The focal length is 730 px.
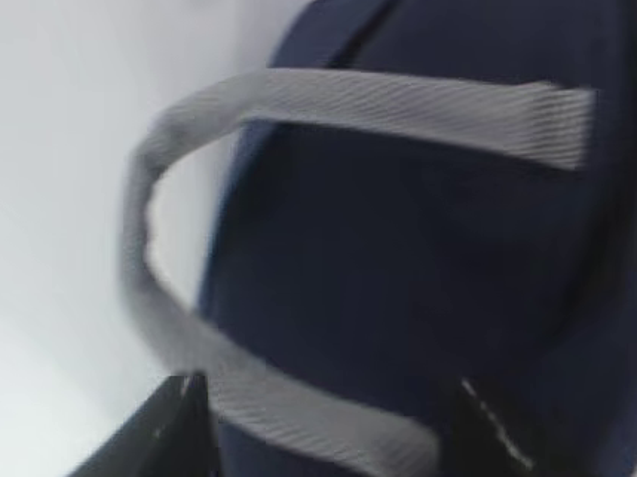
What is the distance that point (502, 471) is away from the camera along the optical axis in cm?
8.9

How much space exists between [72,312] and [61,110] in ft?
0.313

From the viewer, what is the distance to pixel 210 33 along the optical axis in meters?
0.362

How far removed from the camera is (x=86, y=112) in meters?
0.348

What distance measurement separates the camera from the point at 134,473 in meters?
0.085

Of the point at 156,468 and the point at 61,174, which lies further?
the point at 61,174

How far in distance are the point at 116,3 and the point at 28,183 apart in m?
0.096

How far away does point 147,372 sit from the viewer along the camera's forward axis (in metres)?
0.353

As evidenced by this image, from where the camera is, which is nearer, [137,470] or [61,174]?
[137,470]

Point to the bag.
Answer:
[432, 274]

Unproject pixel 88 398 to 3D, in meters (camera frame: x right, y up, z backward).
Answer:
(-0.109, -0.076, -0.347)

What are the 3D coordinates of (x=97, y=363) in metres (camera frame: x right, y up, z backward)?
(-0.105, -0.059, -0.348)

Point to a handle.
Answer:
(358, 109)

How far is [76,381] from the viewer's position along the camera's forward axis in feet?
1.134

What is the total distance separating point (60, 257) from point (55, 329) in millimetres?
33

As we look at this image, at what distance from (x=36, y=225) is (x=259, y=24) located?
14.6cm

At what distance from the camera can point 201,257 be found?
359 millimetres

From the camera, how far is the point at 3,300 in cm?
33.9
